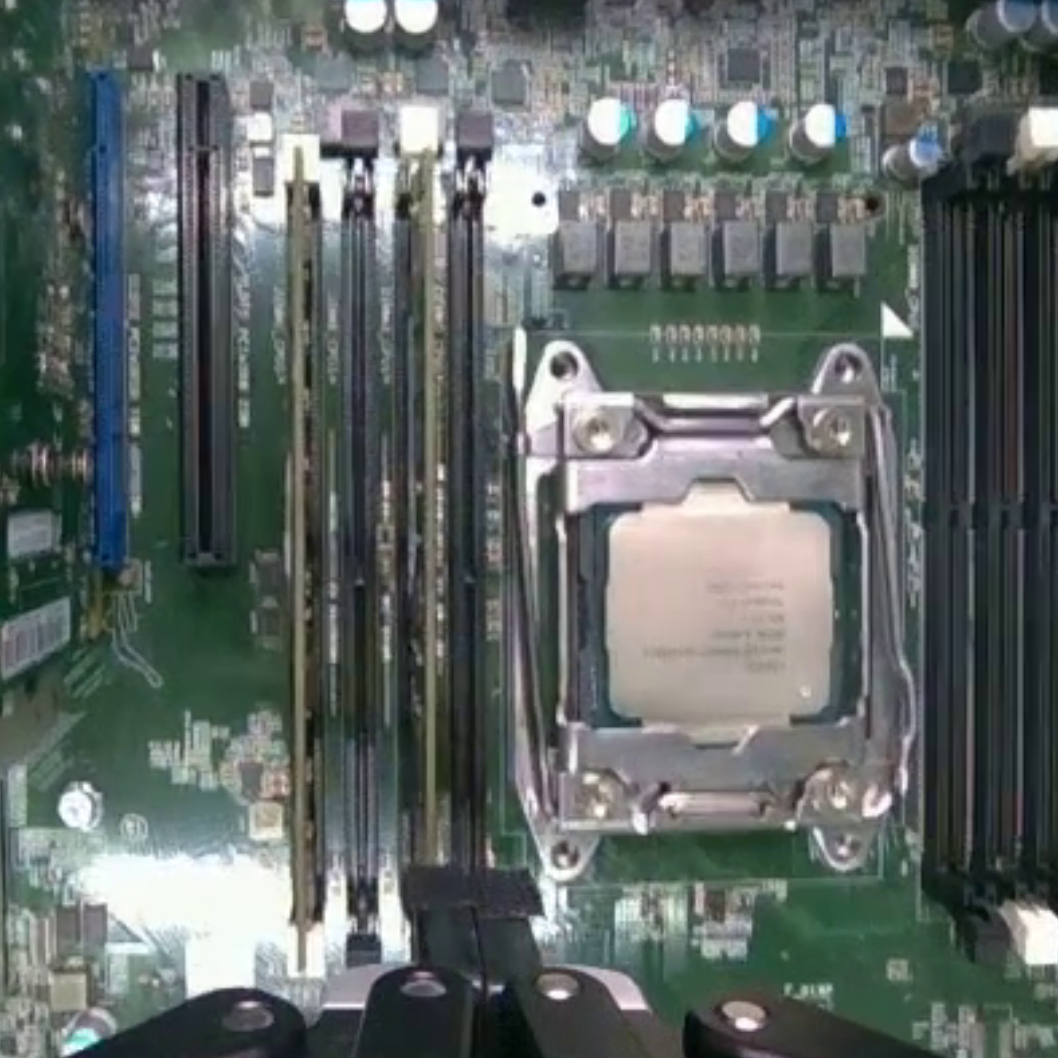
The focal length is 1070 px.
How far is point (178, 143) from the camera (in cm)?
19.6
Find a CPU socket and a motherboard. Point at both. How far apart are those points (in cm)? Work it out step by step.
CPU socket: at (707, 618), depth ≈ 20.0 cm
Motherboard: at (259, 382), depth ≈ 20.2 cm
Offset across the image ≈ 9.6 cm
Depth offset = 20.2 - 20.0 = 0.2 cm
Total distance = sqrt(offset across the image^2 + depth offset^2) = sqrt(9.6^2 + 0.2^2) = 9.6 cm
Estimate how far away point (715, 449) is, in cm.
20.2
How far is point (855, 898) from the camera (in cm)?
21.0
